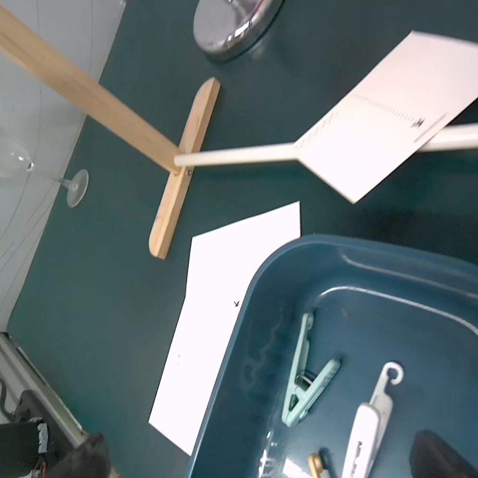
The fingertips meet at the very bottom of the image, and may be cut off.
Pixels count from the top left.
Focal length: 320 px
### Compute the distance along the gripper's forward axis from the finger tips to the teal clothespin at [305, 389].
Approx. 117 millimetres.

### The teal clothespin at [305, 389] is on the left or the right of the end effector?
That's right.

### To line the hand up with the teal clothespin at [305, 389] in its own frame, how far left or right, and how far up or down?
Go 35 millimetres to the right and 95 millimetres down.

